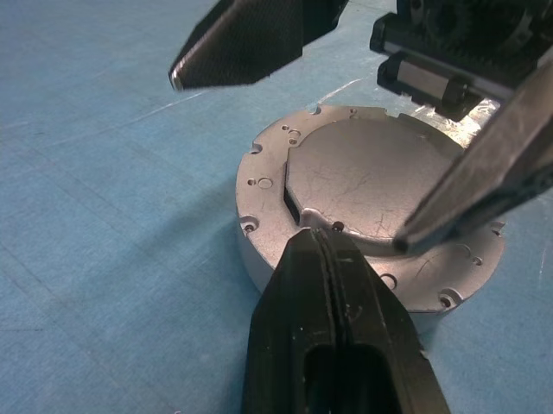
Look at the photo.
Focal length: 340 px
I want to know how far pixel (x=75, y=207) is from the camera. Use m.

About 0.144 m from the camera.

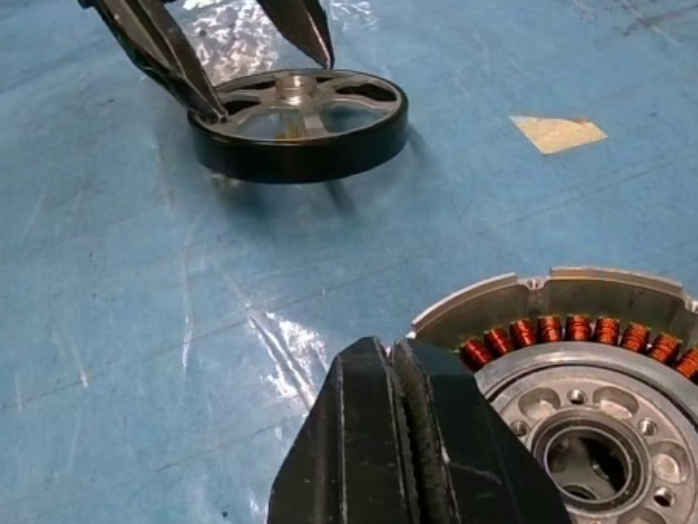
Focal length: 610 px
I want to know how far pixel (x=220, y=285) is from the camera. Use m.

About 0.210 m from the camera.

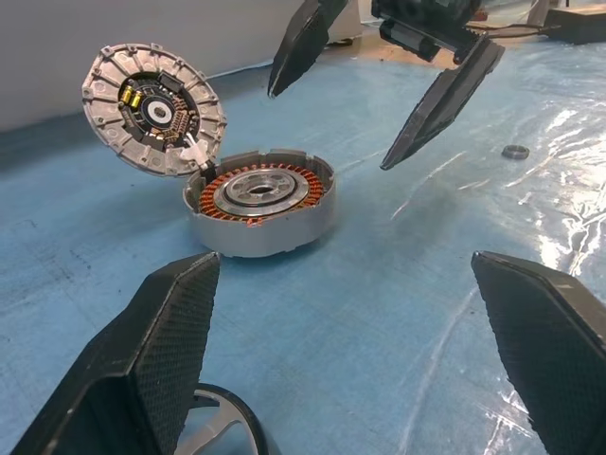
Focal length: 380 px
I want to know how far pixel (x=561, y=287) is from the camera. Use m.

About 0.070 m from the camera.

